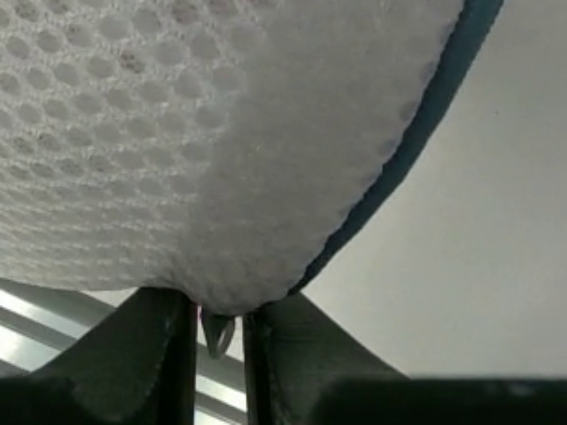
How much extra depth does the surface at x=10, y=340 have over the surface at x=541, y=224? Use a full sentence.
Subtracting the depth of the surface at x=541, y=224 from that of the surface at x=10, y=340 gives 6.6 cm.

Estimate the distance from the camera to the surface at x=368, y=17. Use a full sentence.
The distance from the camera to the surface at x=368, y=17 is 8.8 cm.

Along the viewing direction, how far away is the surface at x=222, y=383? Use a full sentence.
The distance between the lens and the surface at x=222, y=383 is 29.9 cm.

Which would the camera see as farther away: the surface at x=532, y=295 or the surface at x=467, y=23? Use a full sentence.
From the camera's viewpoint, the farther of the surface at x=532, y=295 and the surface at x=467, y=23 is the surface at x=532, y=295.

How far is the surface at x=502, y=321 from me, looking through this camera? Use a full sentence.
The distance from the camera to the surface at x=502, y=321 is 26.1 cm.

